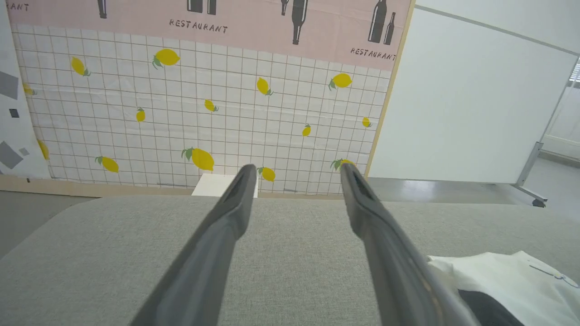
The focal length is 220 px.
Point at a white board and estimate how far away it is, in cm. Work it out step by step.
Pixel: (480, 82)
Edges: (454, 180), (496, 31)
Apparent span = sqrt((496 - 454)^2 + (180 - 31)^2) = 155 px
Physical span ≈ 78.2 cm
Distance = focal length * physical span / apparent span = 220 * 78.2 / 155 = 111.0 cm
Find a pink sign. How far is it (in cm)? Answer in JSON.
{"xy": [335, 31], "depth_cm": 74.2}
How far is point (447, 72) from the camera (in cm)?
102.9
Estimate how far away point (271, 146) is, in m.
0.87
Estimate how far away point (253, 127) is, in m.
0.83
